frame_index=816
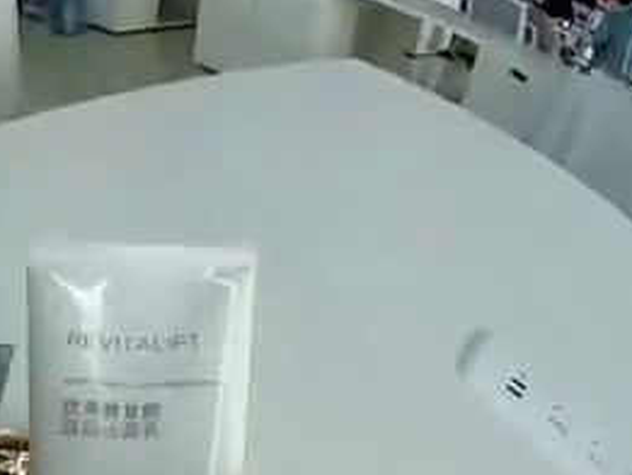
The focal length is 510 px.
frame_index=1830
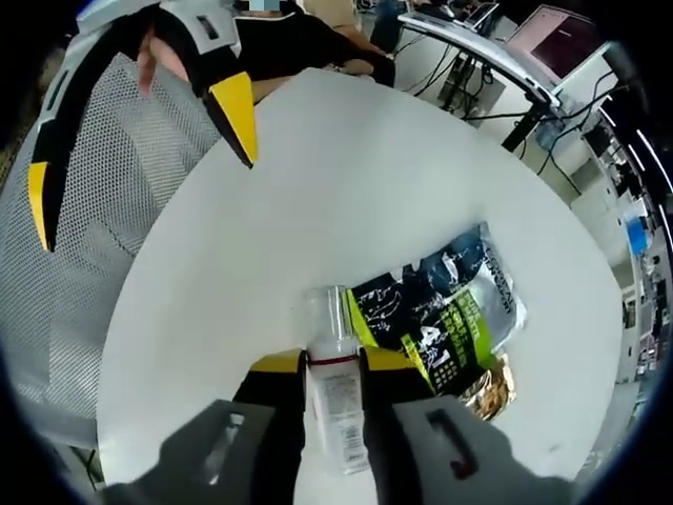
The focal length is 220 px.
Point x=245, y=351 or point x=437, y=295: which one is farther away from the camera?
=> point x=437, y=295
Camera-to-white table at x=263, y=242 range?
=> ~15.7 centimetres
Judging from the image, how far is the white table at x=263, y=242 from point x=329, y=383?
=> ~10.7 centimetres
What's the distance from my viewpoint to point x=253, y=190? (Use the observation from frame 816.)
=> ~42.1 centimetres
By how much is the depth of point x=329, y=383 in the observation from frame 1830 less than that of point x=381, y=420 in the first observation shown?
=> 16.8 centimetres
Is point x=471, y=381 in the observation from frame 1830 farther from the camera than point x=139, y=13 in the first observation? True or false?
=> false
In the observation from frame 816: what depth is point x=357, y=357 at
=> ~30.0 centimetres
